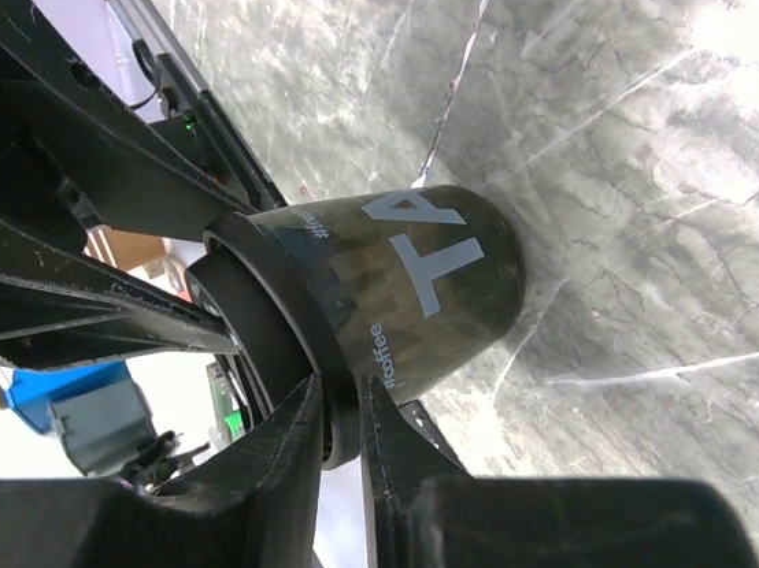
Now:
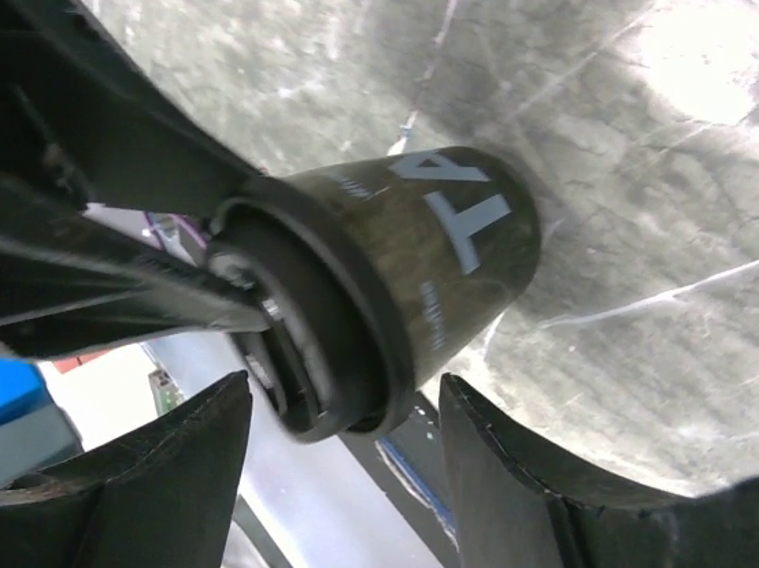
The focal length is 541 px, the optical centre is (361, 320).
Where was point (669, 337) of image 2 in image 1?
[671, 416]
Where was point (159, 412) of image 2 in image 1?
[215, 402]
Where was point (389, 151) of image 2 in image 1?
[411, 186]
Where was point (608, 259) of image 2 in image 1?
[612, 325]
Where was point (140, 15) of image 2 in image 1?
[205, 33]
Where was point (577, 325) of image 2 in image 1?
[581, 387]
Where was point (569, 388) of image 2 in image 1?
[572, 449]
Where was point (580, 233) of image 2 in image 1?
[585, 294]
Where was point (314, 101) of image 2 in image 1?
[347, 130]
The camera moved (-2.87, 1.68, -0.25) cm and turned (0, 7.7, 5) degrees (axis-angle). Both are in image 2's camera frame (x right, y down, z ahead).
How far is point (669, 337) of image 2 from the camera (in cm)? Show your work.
Same point in image 1: (671, 416)
Lens distortion: small
Without the rotation = (671, 416) rotated by (0, -7.7, -5) degrees = (587, 387)
Shift in x = 587 - 669 = -82 px
Pixels from centre = 587 - 361 = 226 px
Depth = (focal length × move right - pixels from centre × move ahead) / shift = (541 × (-2.87) - 226 × (-0.25)) / (-82) = (-1552.67 - (-56.5)) / (-82) = -1496.17 / (-82) = 18.2 cm
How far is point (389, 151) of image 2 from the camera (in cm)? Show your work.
Same point in image 1: (411, 186)
Lens distortion: small
Without the rotation = (411, 186) rotated by (0, -7.7, -5) degrees = (326, 186)
Shift in x = 326 - 389 = -63 px
Pixels from centre = 326 - 361 = -35 px
Depth = (focal length × move right - pixels from centre × move ahead) / shift = (541 × (-2.87) - (-35) × (-0.25)) / (-63) = (-1552.67 - 8.75) / (-63) = -1561.42 / (-63) = 24.8 cm
